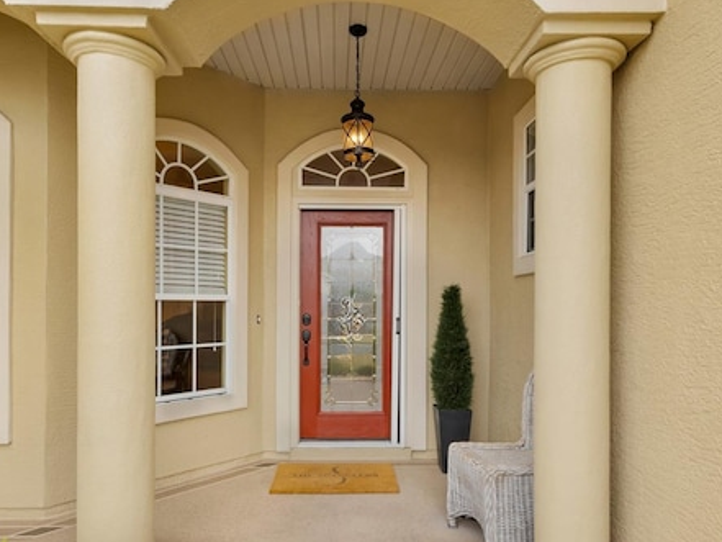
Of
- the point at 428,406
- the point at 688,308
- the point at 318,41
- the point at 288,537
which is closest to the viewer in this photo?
the point at 688,308

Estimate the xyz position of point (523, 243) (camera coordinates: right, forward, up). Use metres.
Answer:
(1.06, 3.40, 0.18)

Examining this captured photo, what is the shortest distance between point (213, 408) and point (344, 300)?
4.27 ft

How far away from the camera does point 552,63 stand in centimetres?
216

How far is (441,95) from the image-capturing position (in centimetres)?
422

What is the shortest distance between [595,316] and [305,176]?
8.79 ft

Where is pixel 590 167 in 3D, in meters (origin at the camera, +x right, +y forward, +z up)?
(0.91, 2.08, 0.41)

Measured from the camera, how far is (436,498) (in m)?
3.25

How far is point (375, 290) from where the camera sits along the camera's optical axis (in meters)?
4.25

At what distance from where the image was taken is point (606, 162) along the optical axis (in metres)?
2.11

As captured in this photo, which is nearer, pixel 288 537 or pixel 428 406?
pixel 288 537

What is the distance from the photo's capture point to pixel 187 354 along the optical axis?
3.68 meters

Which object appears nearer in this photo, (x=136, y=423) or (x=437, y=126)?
(x=136, y=423)

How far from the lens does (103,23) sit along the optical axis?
2047 mm

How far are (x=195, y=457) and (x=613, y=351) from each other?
277 centimetres

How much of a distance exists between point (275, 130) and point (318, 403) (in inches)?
87.0

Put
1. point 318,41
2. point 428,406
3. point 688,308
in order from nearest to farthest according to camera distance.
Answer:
point 688,308 → point 318,41 → point 428,406

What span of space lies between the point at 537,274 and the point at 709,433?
83cm

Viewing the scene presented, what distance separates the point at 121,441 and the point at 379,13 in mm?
2652

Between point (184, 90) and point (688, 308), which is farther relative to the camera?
point (184, 90)

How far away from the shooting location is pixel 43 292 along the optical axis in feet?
9.76

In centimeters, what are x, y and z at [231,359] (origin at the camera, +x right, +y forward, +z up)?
(-96, 387, -66)

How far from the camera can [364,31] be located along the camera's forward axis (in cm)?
328
